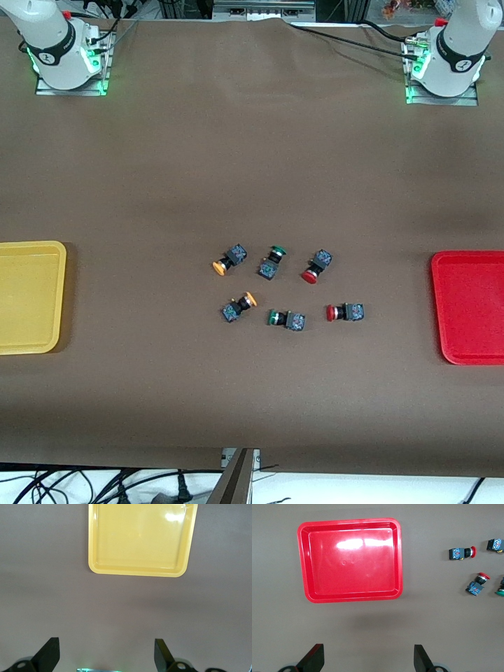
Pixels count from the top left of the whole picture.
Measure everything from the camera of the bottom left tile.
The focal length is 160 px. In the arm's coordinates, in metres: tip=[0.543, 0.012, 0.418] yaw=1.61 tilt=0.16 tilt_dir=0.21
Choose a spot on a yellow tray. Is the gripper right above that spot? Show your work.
Yellow tray: at (142, 531)
Where the gripper would land: (111, 568)
Error right in the picture ≈ 0.107 m
Error up in the picture ≈ 0.121 m
Picture right, in the arm's axes = (cos(yaw), sin(yaw)) = (cos(1.61), sin(1.61)) = (-0.039, 0.999)
Picture up, in the arm's axes = (-sin(yaw), cos(yaw)) = (-0.999, -0.039)
Move = error right × picture right + error up × picture up = 0.107 × (-0.039, 0.999) + 0.121 × (-0.999, -0.039) = (-0.125, 0.102) m
Goal = tip + move = (0.543, 0.012) + (-0.125, 0.102) = (0.418, 0.114) m
Length of the move = √((-0.125)² + 0.102²) = 0.161 m
Lined up (within 0.02 m)? 0.161 ≥ 0.02, so no
